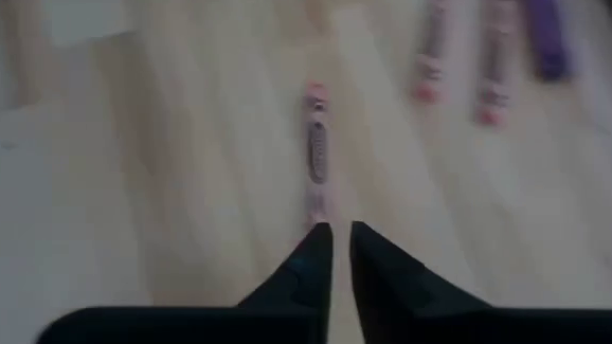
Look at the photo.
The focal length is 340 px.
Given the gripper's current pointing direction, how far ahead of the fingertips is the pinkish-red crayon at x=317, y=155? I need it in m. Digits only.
0.069

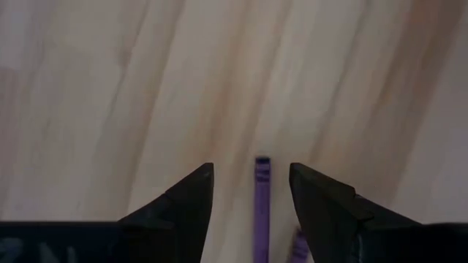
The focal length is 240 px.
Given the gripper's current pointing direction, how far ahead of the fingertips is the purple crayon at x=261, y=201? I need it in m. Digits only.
0.010

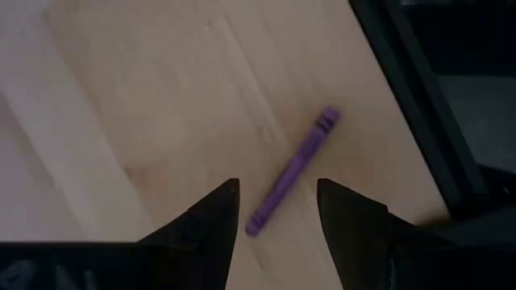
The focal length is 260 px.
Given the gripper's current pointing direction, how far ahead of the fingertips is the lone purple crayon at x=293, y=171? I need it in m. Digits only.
0.029

